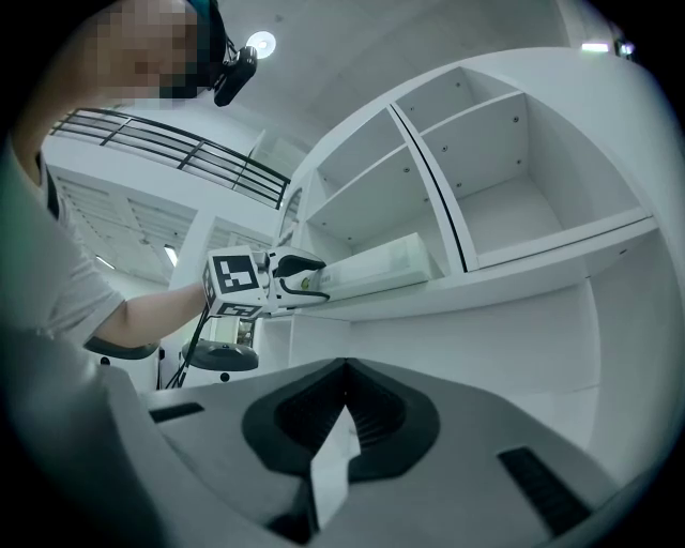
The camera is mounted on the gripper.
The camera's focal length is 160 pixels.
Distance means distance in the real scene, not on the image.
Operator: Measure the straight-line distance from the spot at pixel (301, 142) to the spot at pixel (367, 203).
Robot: ~371.4 centimeters
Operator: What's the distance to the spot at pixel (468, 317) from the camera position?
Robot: Depth: 32.5 centimeters.
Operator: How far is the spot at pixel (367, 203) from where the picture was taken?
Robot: 45.6 centimeters, roughly.
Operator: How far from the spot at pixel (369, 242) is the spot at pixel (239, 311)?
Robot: Estimated: 51.5 centimeters.
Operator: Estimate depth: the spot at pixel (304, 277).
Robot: It's 33.6 centimeters away.
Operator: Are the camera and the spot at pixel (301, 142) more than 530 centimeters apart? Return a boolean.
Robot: false
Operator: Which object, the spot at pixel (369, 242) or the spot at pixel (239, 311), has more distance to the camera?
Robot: That's the spot at pixel (369, 242).
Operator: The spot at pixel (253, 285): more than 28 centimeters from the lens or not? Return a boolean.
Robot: false
